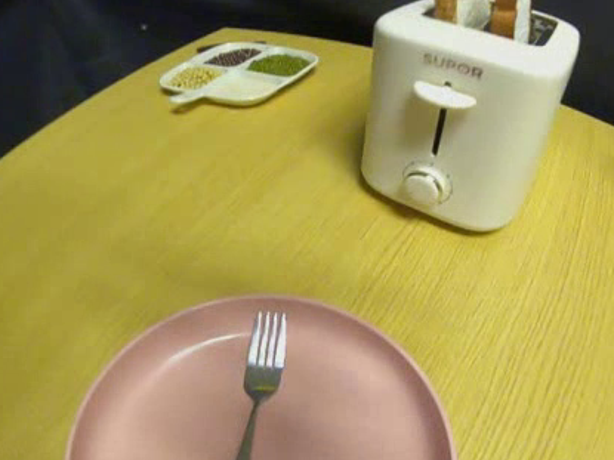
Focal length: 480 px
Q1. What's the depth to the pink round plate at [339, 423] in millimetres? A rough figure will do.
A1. 233 millimetres

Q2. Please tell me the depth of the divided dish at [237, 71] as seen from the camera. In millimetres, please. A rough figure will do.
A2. 575 millimetres

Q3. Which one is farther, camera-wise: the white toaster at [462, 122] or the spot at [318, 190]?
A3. The spot at [318, 190]

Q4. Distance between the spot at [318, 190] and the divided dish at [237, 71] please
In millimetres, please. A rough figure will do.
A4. 276 millimetres

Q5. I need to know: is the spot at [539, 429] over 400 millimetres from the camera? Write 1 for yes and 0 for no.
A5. 0

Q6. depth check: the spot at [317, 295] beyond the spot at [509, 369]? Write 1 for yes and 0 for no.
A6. 1

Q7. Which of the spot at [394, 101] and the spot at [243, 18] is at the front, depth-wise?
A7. The spot at [394, 101]

